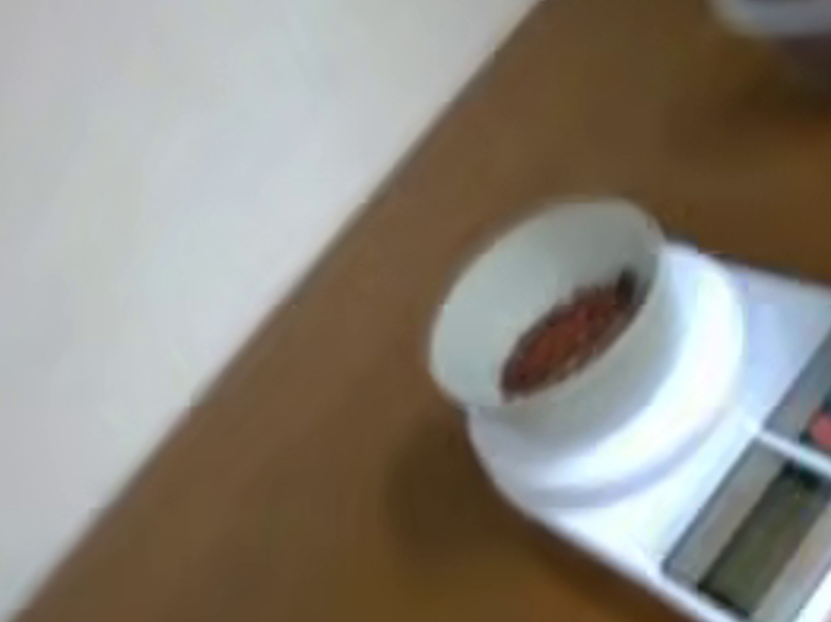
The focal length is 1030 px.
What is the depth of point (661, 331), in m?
0.434
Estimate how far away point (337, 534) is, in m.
0.573
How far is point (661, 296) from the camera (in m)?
0.429
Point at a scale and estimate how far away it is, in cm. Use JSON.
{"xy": [734, 490], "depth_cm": 41.3}
